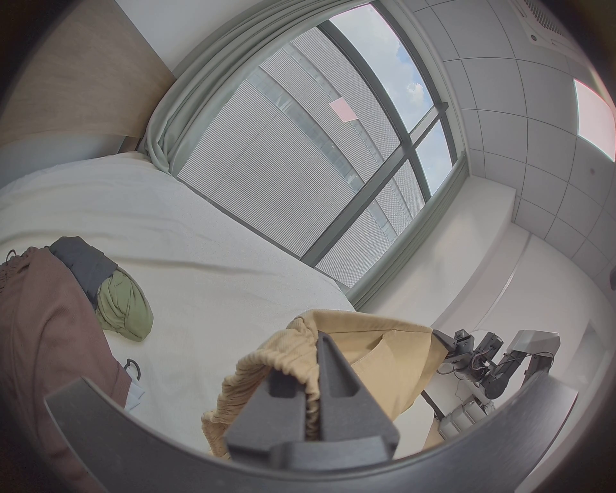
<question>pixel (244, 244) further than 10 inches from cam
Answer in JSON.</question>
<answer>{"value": true}</answer>
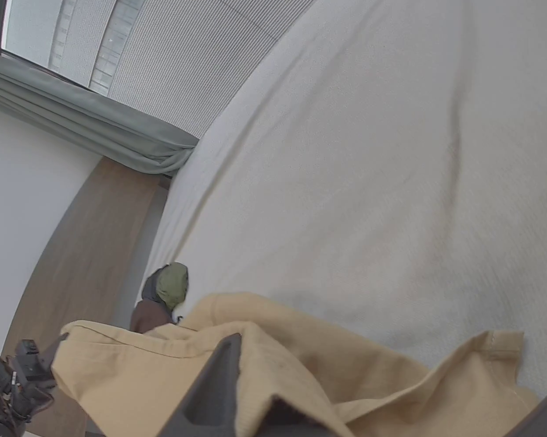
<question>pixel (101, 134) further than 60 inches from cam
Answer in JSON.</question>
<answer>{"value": false}</answer>
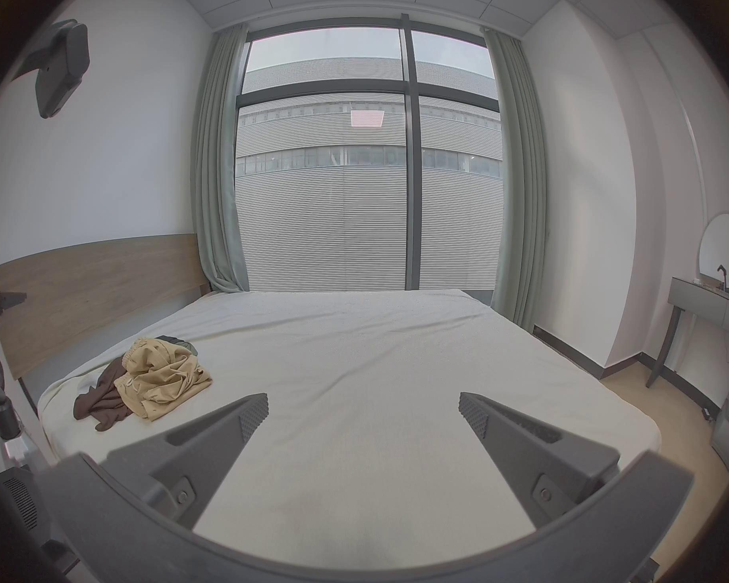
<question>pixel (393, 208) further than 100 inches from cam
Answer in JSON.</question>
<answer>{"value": false}</answer>
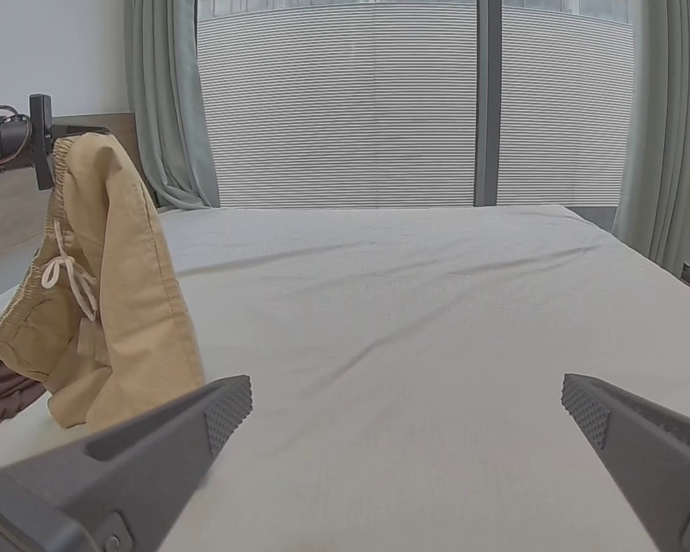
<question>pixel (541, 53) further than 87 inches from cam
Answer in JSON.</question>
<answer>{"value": false}</answer>
